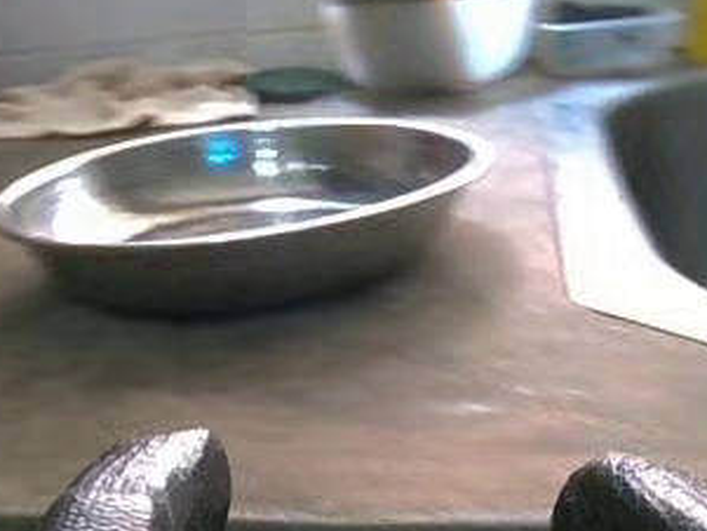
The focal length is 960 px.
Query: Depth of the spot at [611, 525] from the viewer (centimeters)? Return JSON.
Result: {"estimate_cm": 8.9}
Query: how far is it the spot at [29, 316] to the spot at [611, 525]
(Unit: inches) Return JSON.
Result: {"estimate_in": 9.9}
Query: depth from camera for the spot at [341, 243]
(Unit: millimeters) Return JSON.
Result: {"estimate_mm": 268}
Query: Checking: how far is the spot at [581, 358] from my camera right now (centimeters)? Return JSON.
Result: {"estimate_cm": 24.0}
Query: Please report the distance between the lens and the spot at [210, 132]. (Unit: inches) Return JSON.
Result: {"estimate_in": 15.5}
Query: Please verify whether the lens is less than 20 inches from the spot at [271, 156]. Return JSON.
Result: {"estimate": true}
